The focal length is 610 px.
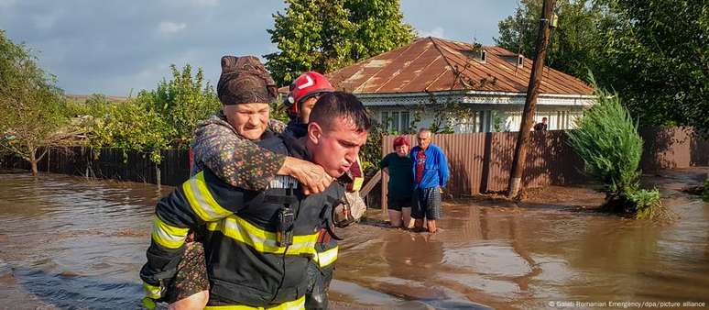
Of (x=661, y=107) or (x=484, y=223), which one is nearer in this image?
(x=484, y=223)

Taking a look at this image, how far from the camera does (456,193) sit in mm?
14430

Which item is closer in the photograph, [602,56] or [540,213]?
[540,213]

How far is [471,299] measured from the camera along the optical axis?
6.28 meters

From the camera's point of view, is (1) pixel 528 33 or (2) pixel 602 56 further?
(1) pixel 528 33

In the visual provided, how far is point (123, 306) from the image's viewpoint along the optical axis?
6051 millimetres

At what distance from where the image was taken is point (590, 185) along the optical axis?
16547mm

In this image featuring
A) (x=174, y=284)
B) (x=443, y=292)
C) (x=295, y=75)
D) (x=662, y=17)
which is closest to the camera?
(x=174, y=284)

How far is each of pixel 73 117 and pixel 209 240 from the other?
33.5 m

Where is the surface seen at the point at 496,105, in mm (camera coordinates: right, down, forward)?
(4699, -1617, 20078)

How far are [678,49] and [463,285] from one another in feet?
32.7

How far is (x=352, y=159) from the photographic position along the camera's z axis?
225cm

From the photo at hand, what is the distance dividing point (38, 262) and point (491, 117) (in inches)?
596

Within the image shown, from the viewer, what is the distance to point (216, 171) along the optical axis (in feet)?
6.86

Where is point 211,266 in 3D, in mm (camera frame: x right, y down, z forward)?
(-542, 421, 2303)

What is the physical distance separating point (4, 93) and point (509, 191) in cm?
1893

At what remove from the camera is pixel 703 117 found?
1416 centimetres

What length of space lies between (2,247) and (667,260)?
958 centimetres

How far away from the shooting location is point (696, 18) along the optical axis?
1319 centimetres

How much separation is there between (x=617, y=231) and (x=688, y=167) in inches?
605

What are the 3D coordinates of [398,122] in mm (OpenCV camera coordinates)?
(1452, -1085, 20312)

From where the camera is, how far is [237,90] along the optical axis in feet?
8.84

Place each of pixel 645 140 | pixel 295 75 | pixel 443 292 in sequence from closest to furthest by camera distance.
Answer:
pixel 443 292 → pixel 645 140 → pixel 295 75
